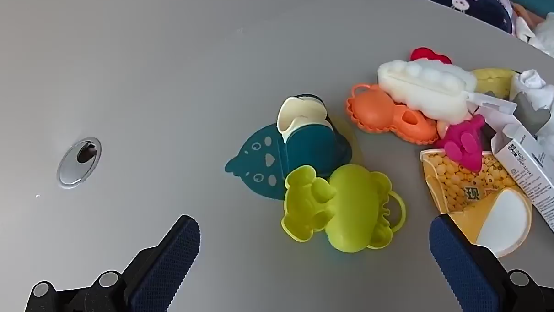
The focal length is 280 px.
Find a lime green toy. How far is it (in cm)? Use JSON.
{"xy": [346, 206], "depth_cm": 16.1}
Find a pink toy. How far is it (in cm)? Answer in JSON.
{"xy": [461, 142], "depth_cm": 17.8}
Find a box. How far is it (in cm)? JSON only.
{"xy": [517, 150], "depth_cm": 16.6}
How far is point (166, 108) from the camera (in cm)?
26.3
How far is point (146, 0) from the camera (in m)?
0.237
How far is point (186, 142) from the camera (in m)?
0.233
